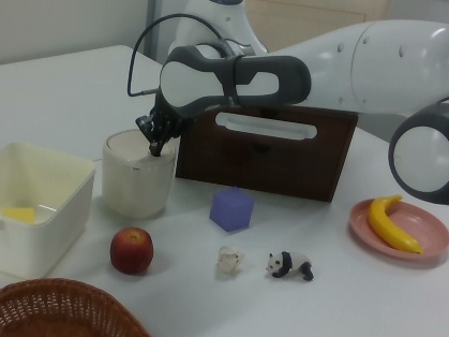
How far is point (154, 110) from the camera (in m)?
1.15
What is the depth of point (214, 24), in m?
0.98
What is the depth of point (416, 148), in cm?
65.5
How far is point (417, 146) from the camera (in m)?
0.65
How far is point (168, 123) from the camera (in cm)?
117.0
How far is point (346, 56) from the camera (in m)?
0.77
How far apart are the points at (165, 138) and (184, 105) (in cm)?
27.9
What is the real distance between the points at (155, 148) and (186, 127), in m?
0.07
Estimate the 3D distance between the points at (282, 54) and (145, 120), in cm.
38.4
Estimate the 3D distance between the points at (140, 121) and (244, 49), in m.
0.26
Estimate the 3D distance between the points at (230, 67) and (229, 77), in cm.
1.4
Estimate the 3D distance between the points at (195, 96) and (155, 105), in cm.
23.4
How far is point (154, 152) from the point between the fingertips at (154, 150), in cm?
1.4
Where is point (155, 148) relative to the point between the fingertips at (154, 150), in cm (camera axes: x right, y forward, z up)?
0.2, -2.0, 0.2
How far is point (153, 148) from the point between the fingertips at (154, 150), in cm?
2.1
